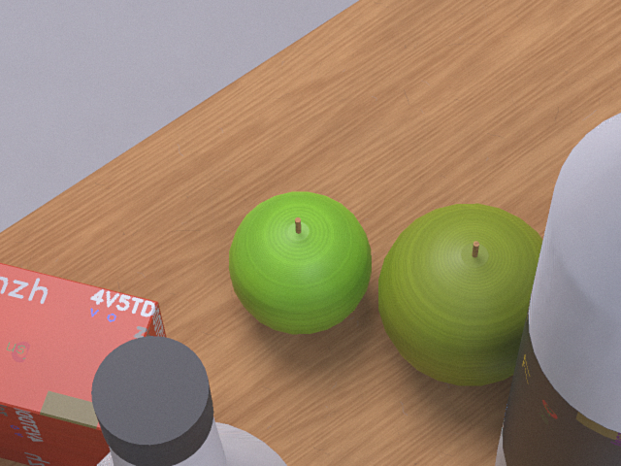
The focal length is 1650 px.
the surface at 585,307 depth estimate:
512 mm
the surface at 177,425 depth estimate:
414 mm
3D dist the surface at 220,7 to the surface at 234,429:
1126 mm
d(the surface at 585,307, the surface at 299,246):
220 mm
